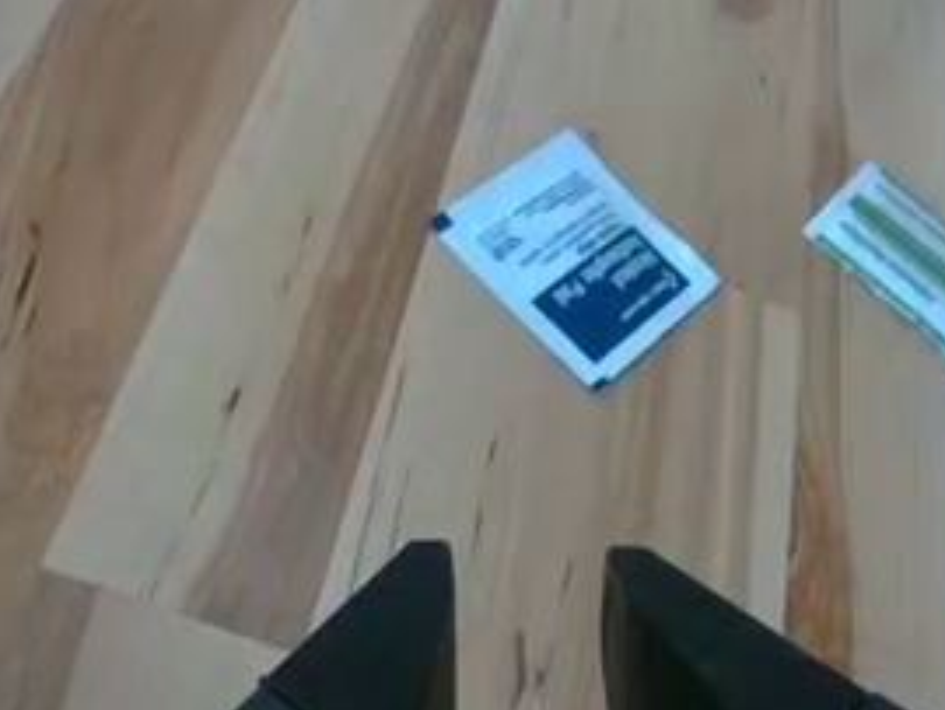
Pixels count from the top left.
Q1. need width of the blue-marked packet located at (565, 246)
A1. 0.050 m.

